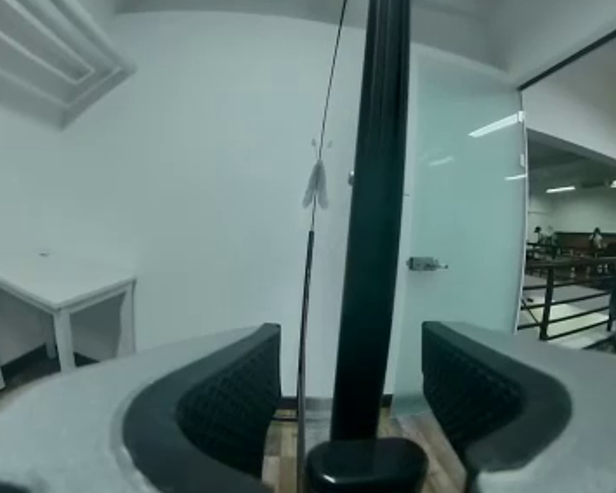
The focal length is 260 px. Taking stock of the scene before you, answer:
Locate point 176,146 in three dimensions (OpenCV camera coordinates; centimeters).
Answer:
(-81.2, -56.9, 146.1)

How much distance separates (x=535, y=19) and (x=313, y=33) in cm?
173.4

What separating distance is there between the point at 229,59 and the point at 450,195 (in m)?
1.646

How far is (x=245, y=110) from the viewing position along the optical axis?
1.430 meters

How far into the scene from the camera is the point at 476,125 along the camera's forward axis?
1.380 metres

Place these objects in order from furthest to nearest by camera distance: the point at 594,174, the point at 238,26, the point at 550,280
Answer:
the point at 594,174 → the point at 550,280 → the point at 238,26

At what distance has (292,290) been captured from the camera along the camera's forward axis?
60.04 inches

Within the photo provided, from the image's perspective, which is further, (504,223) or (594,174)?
(594,174)

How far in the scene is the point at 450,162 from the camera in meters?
1.412

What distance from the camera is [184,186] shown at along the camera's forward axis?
1.483 metres

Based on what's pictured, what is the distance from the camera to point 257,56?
4.569 ft

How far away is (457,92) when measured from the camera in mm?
1362

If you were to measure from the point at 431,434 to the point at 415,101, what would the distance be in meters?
2.086

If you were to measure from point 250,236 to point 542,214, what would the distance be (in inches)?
142.16

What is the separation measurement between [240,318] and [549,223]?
3852 mm

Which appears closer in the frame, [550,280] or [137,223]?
[137,223]

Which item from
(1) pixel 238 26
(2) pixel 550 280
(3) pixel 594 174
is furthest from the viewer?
(3) pixel 594 174

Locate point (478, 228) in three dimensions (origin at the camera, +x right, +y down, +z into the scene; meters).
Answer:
(1.072, -0.087, 1.447)

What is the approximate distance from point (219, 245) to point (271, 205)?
377 mm

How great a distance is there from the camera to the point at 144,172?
1481 mm

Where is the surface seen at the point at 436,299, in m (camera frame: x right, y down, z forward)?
(0.775, 0.349, 1.500)

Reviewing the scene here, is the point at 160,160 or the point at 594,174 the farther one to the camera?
the point at 594,174

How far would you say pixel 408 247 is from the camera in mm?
1474
